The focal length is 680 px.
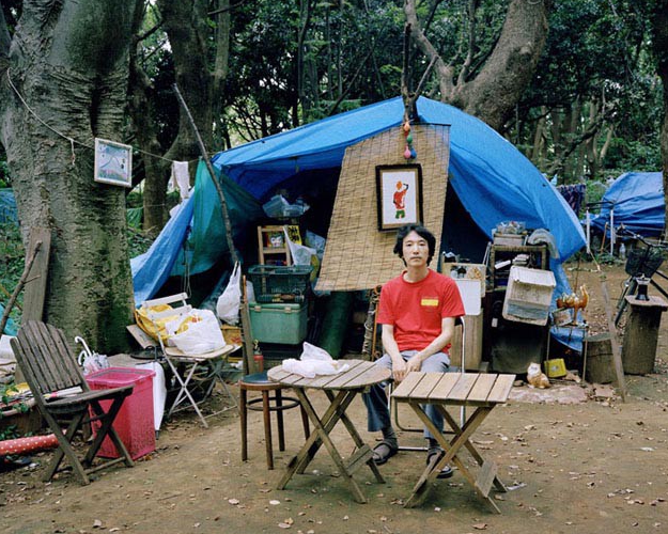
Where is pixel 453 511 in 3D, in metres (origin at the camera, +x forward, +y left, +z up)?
(3.55, -0.62, -1.27)

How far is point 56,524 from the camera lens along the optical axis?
3.59 metres

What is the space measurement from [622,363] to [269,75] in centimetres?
1257

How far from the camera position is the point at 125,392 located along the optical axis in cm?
435

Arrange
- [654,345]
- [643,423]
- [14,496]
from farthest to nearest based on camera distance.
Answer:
[654,345] → [643,423] → [14,496]

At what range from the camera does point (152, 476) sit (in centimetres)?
430

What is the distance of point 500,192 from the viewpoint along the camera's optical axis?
280 inches

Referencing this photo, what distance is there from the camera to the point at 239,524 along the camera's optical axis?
348 centimetres

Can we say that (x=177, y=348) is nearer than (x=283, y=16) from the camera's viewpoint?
Yes

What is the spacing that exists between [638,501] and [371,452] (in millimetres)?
1472

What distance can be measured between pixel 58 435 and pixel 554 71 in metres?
14.2

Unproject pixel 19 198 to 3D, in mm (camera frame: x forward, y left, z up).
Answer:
(5840, 2660, 584)

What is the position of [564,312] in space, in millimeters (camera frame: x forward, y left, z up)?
(6654, -2262, -445)

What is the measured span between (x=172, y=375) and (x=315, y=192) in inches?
133

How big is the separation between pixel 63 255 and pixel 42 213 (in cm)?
39

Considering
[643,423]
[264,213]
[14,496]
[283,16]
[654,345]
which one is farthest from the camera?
[283,16]

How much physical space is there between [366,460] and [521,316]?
9.32 feet

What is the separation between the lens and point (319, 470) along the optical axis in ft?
13.9

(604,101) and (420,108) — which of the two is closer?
(420,108)

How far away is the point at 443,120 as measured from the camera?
736 centimetres

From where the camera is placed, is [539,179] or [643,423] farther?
[539,179]

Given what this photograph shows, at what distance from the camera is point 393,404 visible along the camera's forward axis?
550 centimetres

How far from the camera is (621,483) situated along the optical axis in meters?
3.97
